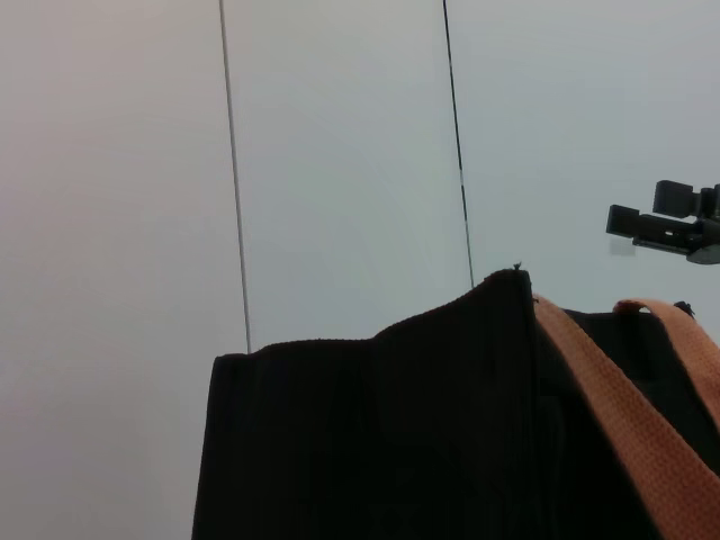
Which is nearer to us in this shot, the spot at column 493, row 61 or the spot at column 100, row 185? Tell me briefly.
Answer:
The spot at column 100, row 185 sits closer.
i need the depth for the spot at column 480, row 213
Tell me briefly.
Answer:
I'd say 94.6 cm.
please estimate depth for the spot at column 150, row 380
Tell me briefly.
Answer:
Depth: 57.0 cm.
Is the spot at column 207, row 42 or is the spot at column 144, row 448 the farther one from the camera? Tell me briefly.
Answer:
The farther one is the spot at column 207, row 42.
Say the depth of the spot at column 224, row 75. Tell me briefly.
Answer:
Roughly 66.2 cm from the viewpoint.
